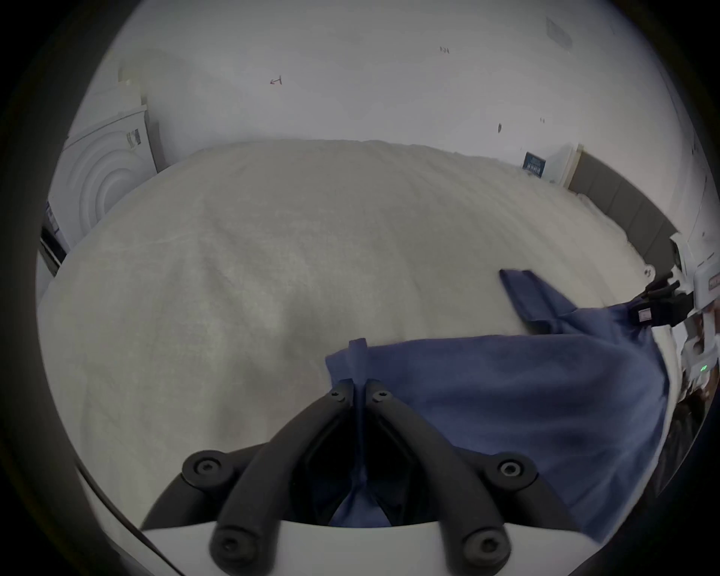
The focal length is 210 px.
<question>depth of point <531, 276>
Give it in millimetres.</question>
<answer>Approximately 186 mm.</answer>
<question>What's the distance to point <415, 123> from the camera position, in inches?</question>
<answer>It's about 27.0 in away.</answer>
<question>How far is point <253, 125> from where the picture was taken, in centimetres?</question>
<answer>Point <253, 125> sits about 62.9 cm away.</answer>
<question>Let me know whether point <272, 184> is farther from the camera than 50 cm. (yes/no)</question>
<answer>no</answer>
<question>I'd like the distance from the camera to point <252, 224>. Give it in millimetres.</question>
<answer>It's roughly 214 mm from the lens.</answer>
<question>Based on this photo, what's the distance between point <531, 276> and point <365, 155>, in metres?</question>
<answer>The distance is about 0.448 m.</answer>
